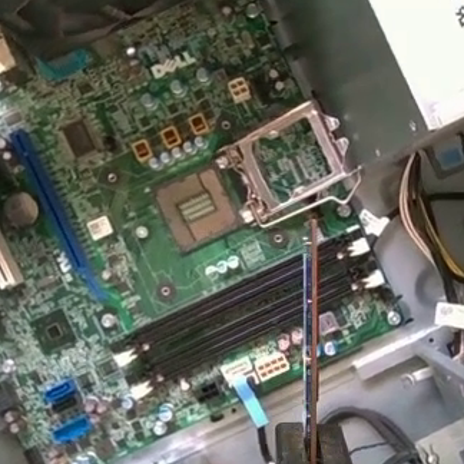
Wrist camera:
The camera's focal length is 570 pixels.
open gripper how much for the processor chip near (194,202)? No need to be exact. 4 cm
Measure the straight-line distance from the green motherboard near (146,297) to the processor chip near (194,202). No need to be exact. 6 cm
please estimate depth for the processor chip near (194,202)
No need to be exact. 34 cm
